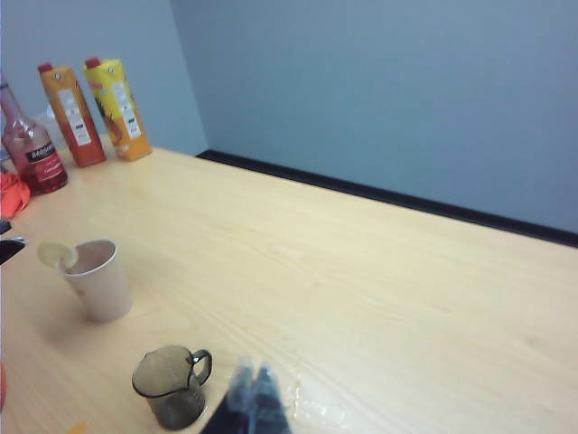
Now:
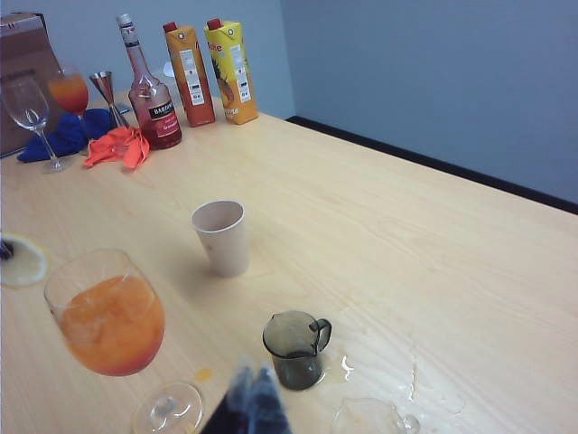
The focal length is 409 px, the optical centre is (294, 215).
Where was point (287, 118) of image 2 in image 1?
[199, 153]
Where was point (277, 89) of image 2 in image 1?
[186, 124]
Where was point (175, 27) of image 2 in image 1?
[51, 68]
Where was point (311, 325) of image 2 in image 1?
[187, 359]
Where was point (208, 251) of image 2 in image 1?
[80, 296]
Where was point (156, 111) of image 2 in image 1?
[34, 154]
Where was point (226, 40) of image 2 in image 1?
[107, 77]
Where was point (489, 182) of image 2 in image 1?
[394, 197]
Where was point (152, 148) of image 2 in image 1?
[34, 193]
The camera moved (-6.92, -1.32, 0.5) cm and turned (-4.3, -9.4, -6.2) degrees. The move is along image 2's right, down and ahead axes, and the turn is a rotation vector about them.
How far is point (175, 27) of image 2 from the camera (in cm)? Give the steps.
In image 1: (51, 68)
Lens distortion: small
Without the rotation = (51, 68) rotated by (4.3, 9.4, 6.2) degrees = (146, 24)
Parallax in x = 146 - 175 = -29 px
Pixels from centre = 146 - 294 = -148 px
Depth = (focal length * move right - pixels from centre * move ahead) / parallax = (409 * (-6.92) - (-148) * 0.5) / (-29) = (-2830.28 - (-74)) / (-29) = -2756.28 / (-29) = 95.0 cm
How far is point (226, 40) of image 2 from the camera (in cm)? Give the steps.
In image 1: (107, 77)
Lens distortion: small
Without the rotation = (107, 77) rotated by (4.3, 9.4, 6.2) degrees = (196, 35)
Parallax in x = 196 - 226 = -30 px
Pixels from centre = 196 - 294 = -98 px
Depth = (focal length * move right - pixels from centre * move ahead) / parallax = (409 * (-6.92) - (-98) * 0.5) / (-30) = (-2830.28 - (-49)) / (-30) = -2781.28 / (-30) = 92.7 cm
